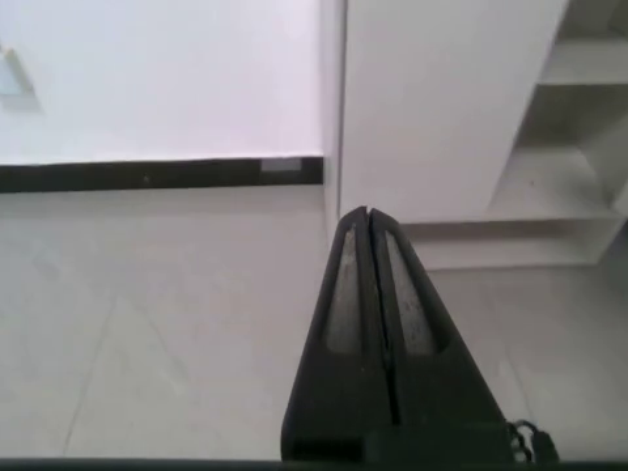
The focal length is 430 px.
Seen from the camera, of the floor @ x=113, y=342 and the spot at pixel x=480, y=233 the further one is the spot at pixel x=480, y=233.
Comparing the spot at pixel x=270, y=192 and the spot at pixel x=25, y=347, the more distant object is the spot at pixel x=270, y=192.
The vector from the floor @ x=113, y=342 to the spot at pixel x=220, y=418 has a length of 16 cm.
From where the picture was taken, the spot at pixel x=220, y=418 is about 44 cm away.
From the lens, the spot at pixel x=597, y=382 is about 46 cm away.
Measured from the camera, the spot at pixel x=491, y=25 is 33 cm away.
